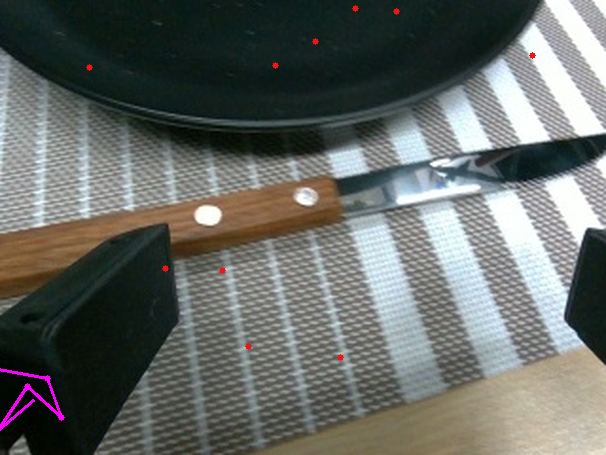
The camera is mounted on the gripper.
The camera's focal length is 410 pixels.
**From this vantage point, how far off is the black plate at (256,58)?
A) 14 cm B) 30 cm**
A)

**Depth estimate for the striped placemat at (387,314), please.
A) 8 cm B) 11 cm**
B)

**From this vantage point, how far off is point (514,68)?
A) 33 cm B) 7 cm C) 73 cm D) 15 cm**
D)

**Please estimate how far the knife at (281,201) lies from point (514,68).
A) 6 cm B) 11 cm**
B)

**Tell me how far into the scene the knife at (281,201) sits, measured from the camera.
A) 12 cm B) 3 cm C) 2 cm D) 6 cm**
A)

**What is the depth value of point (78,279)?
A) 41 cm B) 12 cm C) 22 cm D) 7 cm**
D)

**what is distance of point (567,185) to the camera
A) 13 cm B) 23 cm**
A)

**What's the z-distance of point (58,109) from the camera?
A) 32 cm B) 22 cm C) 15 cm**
C)

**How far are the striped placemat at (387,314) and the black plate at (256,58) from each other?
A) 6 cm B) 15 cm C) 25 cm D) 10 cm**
D)

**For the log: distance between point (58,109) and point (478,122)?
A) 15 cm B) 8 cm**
A)

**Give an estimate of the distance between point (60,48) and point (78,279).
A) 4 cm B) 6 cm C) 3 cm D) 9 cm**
D)

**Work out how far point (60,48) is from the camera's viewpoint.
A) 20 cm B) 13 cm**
B)

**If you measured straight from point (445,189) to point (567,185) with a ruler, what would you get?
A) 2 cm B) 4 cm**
B)

